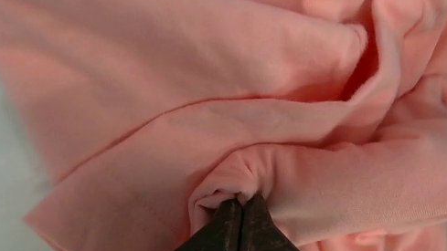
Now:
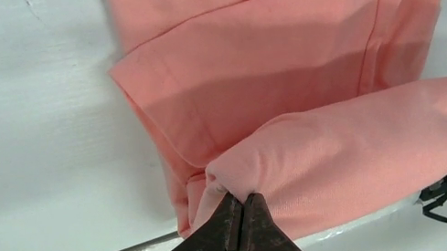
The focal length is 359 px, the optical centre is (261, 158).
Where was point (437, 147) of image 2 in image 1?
out of view
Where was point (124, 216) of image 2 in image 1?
out of view
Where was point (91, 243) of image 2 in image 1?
out of view
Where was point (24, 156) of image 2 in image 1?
out of view
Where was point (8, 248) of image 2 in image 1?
out of view
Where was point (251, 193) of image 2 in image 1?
moved
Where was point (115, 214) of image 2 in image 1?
out of view
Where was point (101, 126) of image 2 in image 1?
out of view
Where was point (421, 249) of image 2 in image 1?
out of view
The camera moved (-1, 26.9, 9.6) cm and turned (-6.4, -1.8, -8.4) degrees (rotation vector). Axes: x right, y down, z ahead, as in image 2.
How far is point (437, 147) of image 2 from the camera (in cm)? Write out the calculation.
Same point in image 1: out of view, so can't triangulate
Depth ≈ 19.1 cm
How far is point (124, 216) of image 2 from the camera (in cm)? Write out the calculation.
Same point in image 1: out of view, so can't triangulate
Depth ≈ 26.5 cm
